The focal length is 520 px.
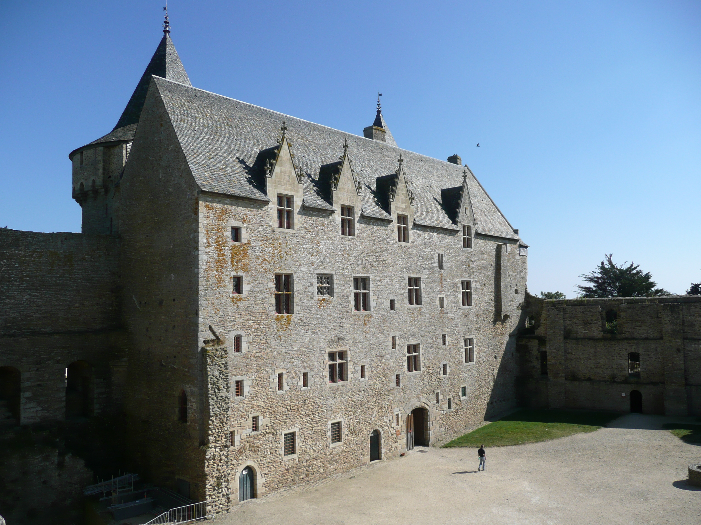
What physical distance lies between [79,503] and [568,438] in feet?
80.1

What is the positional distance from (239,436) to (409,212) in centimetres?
1508

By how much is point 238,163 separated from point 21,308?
1082 centimetres

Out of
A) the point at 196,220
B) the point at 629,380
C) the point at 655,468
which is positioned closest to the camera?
the point at 196,220

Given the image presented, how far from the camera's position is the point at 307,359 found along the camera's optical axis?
2311 centimetres

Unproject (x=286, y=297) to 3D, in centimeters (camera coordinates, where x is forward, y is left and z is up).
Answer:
(2291, 283, -155)

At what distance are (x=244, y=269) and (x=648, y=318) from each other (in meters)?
27.0

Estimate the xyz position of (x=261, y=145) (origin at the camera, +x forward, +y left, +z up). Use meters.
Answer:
(24.42, 4.19, 5.51)

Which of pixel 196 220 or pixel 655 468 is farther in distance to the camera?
pixel 655 468

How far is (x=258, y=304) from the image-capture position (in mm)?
21422

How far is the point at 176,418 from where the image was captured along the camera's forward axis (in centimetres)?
2066

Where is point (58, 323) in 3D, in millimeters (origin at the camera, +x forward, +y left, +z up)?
(22406, 12561, -2648)

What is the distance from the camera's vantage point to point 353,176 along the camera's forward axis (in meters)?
26.2

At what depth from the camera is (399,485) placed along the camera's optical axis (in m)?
23.3

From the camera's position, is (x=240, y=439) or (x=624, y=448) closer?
(x=240, y=439)

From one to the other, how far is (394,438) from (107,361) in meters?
14.6

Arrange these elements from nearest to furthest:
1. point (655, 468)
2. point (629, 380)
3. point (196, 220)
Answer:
point (196, 220)
point (655, 468)
point (629, 380)

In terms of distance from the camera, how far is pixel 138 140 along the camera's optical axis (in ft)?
78.1

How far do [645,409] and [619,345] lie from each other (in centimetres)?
426

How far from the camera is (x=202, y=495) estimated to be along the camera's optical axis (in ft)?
62.6

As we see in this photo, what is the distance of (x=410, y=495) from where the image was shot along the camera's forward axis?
22.0 meters

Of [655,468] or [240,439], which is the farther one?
[655,468]

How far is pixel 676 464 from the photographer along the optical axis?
948 inches
